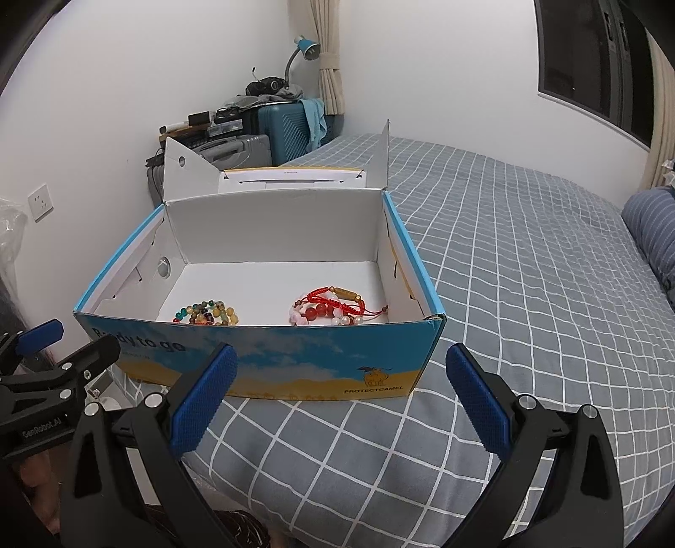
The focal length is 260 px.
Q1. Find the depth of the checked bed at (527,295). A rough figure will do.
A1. About 34 cm

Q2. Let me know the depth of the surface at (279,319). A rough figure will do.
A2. About 30 cm

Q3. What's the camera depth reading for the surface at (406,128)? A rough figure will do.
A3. About 109 cm

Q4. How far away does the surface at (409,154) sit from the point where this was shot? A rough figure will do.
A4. About 96 cm

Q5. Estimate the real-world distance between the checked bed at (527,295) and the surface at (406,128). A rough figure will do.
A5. About 106 cm

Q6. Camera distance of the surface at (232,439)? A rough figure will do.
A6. About 19 cm

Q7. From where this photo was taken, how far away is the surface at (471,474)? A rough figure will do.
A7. About 15 cm

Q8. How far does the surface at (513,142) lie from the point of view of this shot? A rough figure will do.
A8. About 87 cm

